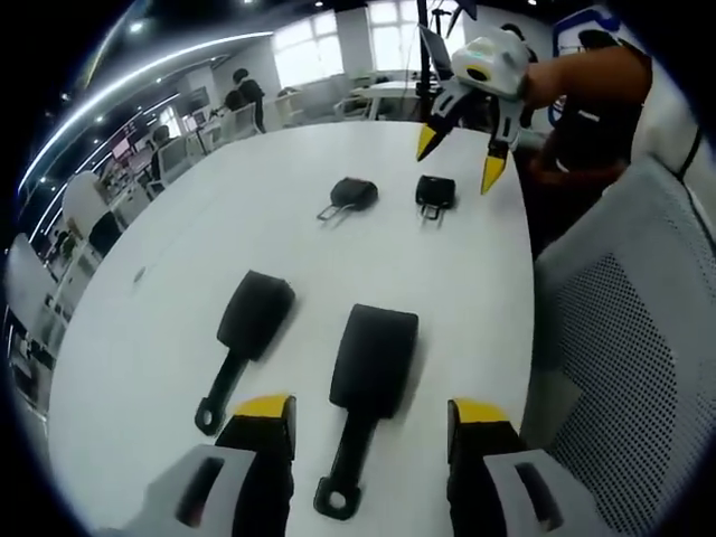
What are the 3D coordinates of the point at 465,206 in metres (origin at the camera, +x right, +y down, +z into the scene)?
(0.127, -0.102, 0.278)

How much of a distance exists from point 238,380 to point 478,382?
0.633 feet

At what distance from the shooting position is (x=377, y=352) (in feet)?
0.486

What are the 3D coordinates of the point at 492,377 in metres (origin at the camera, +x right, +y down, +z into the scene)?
(0.095, 0.070, 0.154)

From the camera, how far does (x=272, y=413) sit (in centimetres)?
8.2

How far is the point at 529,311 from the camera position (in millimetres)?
181

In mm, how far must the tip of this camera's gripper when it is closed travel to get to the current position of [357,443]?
51

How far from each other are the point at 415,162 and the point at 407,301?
28.0 cm

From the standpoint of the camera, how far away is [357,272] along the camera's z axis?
0.227m

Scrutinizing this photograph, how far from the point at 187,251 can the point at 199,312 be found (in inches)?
5.76

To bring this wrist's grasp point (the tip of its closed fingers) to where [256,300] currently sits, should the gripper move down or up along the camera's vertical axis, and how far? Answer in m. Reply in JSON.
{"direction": "up", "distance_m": 0.046}

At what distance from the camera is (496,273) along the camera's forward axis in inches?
8.28

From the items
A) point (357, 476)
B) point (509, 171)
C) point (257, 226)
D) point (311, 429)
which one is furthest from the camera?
point (509, 171)

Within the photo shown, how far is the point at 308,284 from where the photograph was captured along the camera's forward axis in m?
0.224

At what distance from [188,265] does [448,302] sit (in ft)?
1.107

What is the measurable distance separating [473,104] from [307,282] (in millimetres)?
292

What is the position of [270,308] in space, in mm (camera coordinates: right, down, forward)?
(-81, 19, 186)

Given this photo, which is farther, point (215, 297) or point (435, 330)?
point (215, 297)

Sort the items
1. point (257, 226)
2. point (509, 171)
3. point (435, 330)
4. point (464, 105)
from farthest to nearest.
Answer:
point (509, 171) > point (257, 226) > point (464, 105) > point (435, 330)

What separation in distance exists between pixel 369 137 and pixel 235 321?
48.7 centimetres

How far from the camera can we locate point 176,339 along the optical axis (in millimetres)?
199

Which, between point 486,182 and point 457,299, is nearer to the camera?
point 457,299

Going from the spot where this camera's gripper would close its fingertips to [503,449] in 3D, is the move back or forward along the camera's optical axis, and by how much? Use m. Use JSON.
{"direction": "back", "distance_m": 0.058}

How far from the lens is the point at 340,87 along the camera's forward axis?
90.70 inches

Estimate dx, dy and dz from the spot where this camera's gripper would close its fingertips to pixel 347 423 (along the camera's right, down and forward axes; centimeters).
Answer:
(-1.7, 3.5, 2.6)

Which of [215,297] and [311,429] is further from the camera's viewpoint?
[215,297]

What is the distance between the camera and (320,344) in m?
0.186
